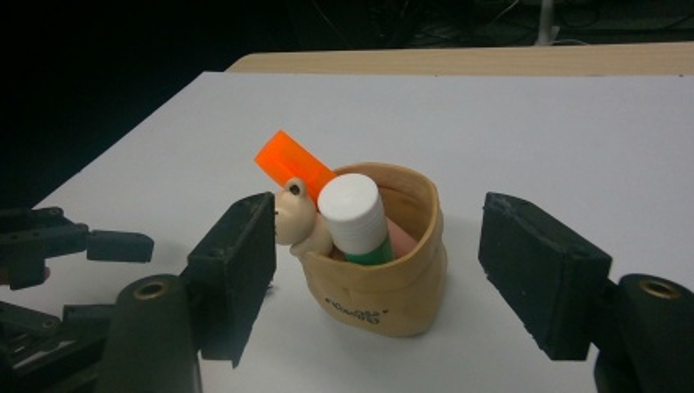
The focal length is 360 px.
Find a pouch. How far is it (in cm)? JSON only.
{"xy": [385, 271], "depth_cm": 15.3}
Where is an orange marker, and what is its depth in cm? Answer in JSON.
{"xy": [292, 166], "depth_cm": 17.2}
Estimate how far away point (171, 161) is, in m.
0.42
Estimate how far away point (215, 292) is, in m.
0.07
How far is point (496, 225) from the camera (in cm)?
9.3
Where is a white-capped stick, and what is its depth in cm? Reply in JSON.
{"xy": [352, 210], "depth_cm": 14.0}
